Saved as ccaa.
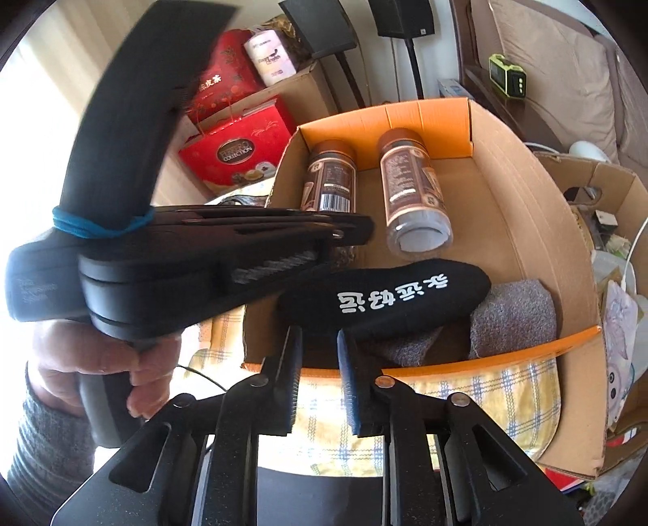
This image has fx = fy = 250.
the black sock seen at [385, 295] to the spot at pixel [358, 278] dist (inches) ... 1.2
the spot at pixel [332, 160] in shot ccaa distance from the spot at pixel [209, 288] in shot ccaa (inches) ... 9.8
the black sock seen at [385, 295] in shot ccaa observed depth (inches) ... 7.7
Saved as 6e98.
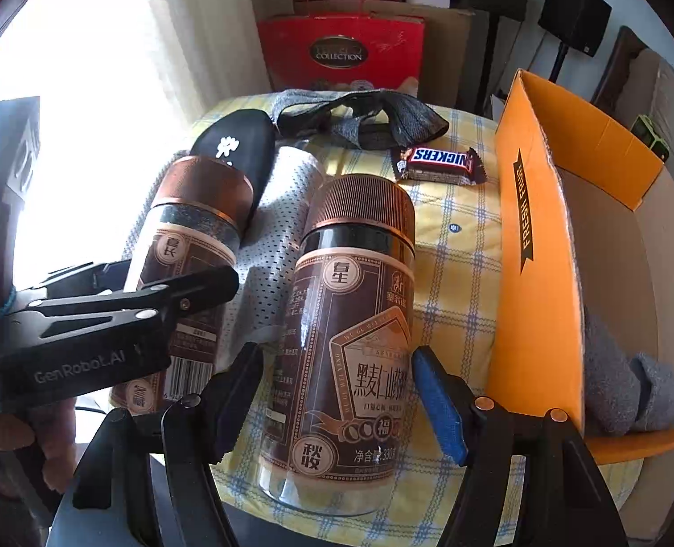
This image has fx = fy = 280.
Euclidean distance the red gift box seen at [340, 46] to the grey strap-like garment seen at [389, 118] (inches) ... 13.3
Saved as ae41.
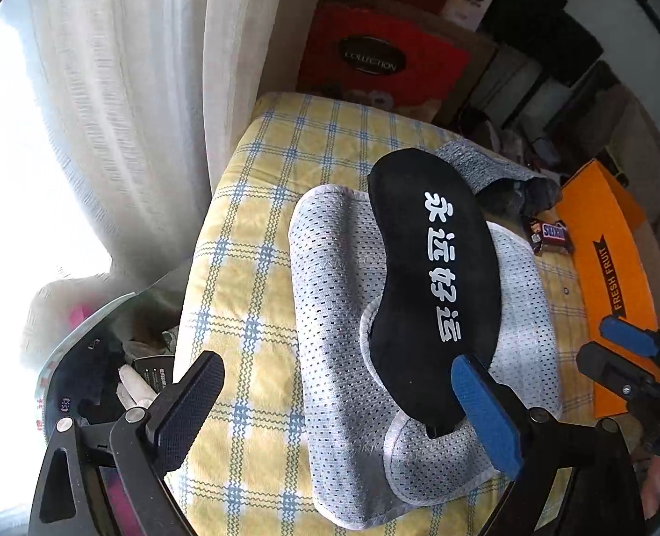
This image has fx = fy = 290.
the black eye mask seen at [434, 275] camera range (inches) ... 6.3
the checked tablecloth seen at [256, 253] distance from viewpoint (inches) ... 6.7
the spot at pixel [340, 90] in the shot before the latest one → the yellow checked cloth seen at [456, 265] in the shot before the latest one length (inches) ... 19.5
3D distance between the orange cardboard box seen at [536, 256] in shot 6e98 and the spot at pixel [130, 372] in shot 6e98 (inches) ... 7.3
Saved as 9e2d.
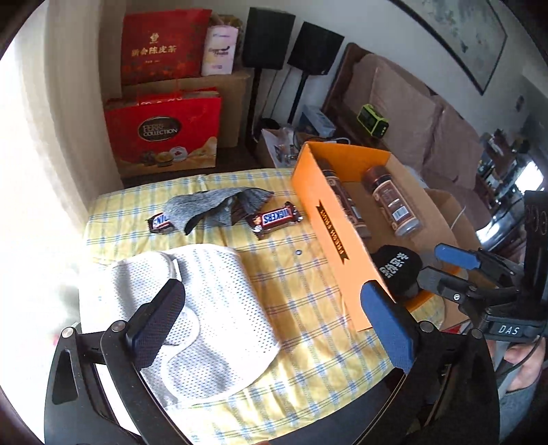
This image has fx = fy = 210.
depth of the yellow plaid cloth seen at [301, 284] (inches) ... 11.0
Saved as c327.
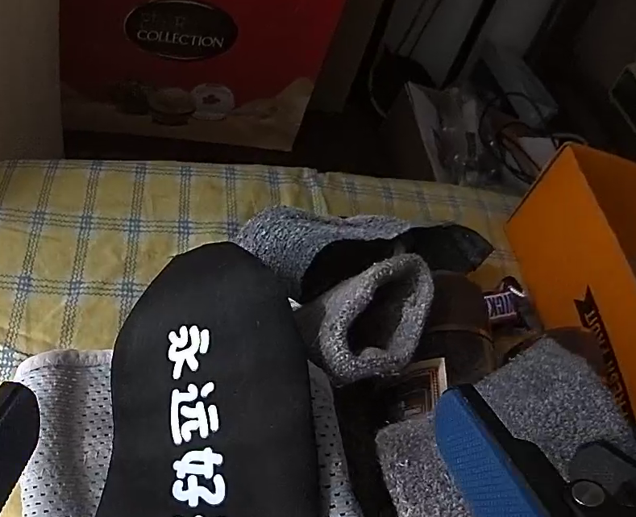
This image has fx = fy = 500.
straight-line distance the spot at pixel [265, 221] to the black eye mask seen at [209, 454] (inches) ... 4.8
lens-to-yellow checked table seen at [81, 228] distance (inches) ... 10.4
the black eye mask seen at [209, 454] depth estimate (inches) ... 6.2
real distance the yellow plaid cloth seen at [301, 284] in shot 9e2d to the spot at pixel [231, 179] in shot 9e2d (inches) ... 8.3
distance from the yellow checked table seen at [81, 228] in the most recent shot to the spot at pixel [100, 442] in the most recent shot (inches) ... 5.3
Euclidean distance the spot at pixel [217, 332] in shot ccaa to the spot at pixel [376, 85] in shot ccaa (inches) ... 38.0
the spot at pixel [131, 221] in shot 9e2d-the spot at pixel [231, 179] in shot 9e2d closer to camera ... spot at pixel [131, 221] in shot 9e2d
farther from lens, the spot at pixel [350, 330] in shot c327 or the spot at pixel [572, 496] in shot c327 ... spot at pixel [350, 330] in shot c327
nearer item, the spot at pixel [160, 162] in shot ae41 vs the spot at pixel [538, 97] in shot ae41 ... spot at pixel [160, 162] in shot ae41
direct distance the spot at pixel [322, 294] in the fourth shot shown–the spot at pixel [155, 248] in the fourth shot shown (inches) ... 9.4
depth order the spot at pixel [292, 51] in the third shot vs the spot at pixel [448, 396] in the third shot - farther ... spot at pixel [292, 51] in the third shot
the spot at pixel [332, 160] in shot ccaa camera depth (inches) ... 10.5
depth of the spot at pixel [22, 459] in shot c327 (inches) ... 3.4
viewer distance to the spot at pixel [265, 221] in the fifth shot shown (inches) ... 9.6
